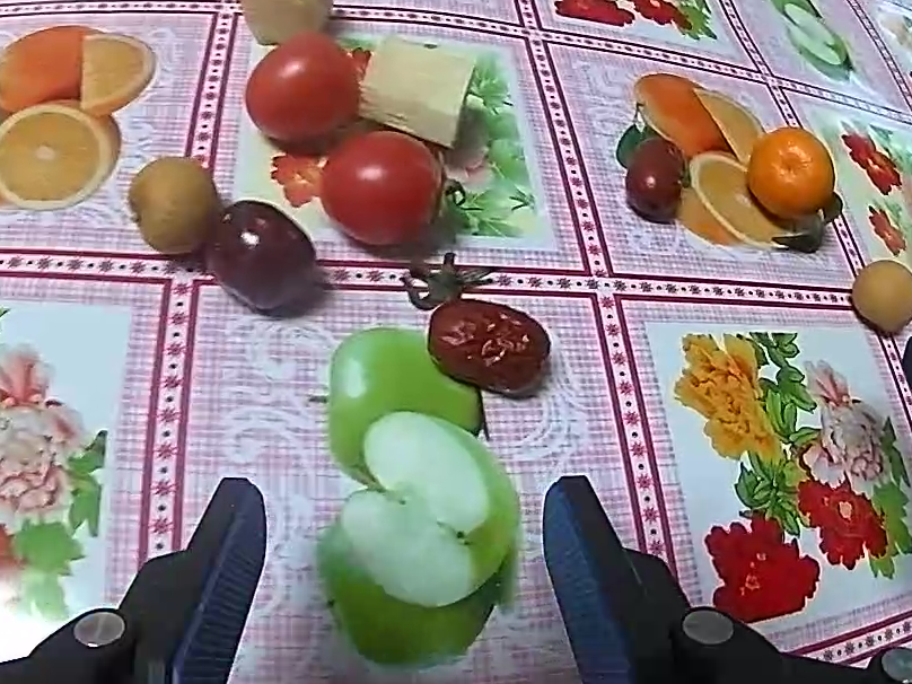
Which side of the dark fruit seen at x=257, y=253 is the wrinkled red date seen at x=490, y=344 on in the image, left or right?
right
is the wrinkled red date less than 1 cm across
no
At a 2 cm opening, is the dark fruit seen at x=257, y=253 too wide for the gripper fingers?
yes
